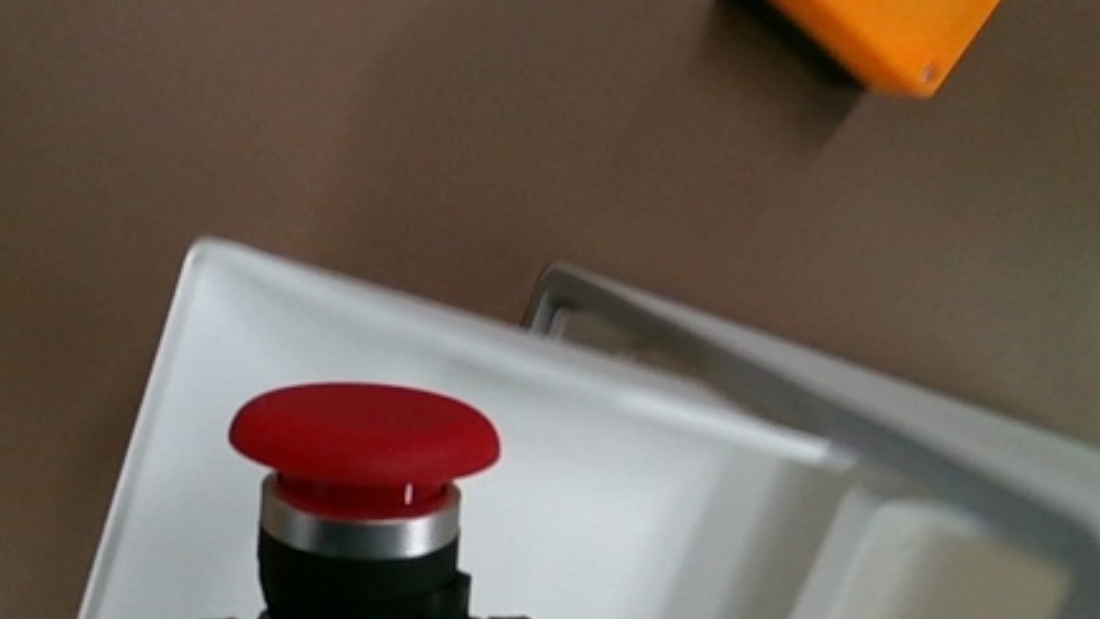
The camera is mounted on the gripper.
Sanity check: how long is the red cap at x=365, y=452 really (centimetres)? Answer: 3.6
